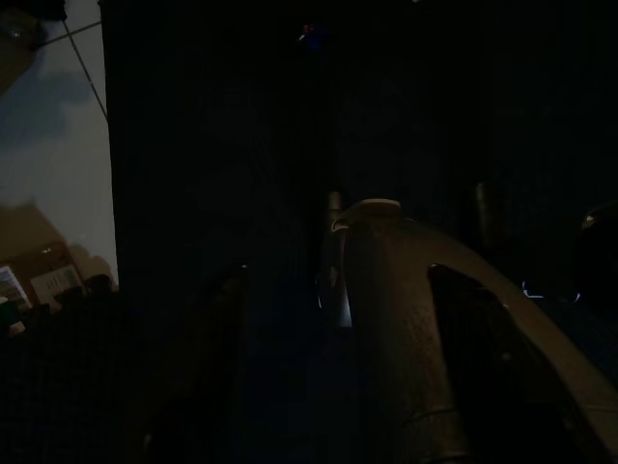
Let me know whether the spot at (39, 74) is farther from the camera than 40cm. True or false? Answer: true
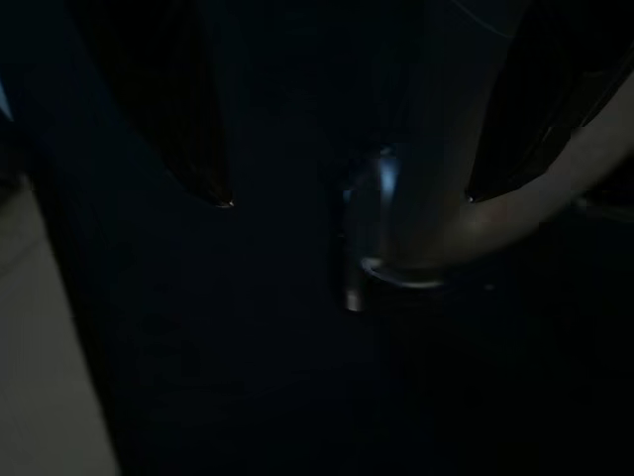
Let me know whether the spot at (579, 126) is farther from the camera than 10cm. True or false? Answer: false
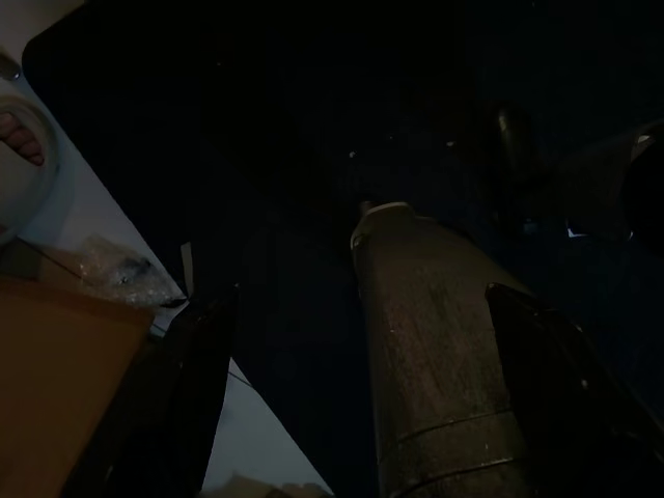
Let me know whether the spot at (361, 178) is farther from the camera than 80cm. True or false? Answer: false
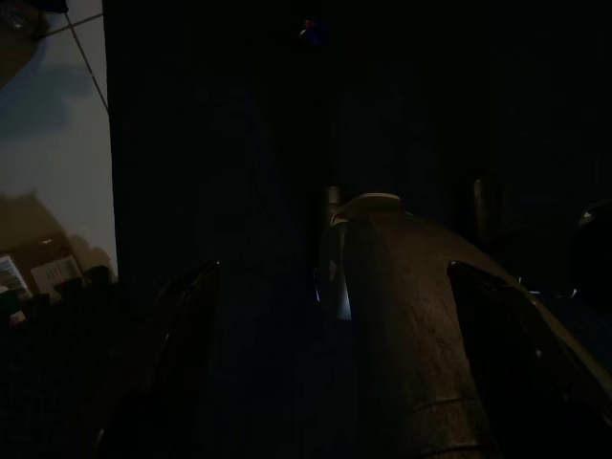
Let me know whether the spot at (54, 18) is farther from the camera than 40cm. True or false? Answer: true
